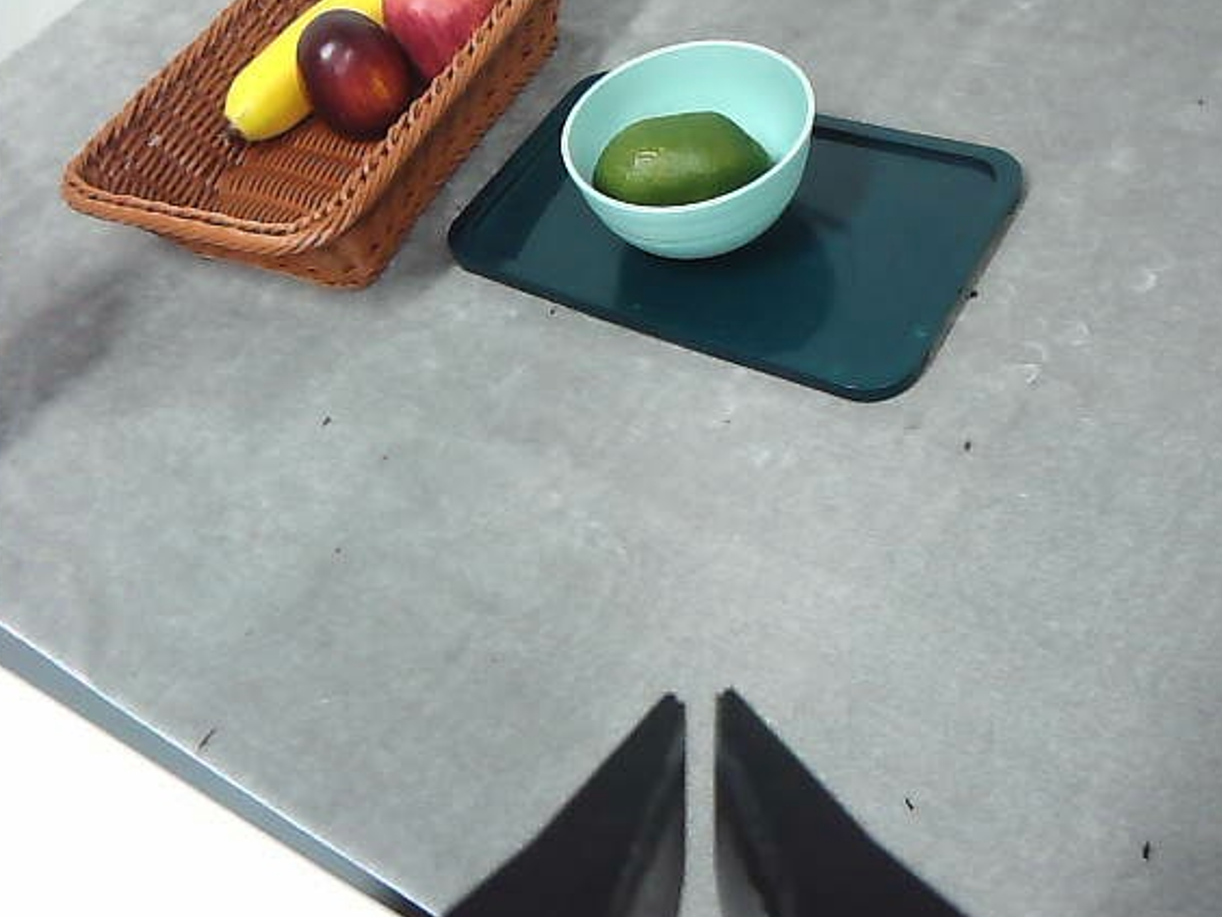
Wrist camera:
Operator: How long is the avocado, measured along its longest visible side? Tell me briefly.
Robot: Lengthwise, the avocado comes in at around 8.0 cm.
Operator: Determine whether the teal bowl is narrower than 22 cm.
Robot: yep
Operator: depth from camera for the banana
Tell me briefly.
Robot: The distance from the camera to the banana is 56.1 cm.
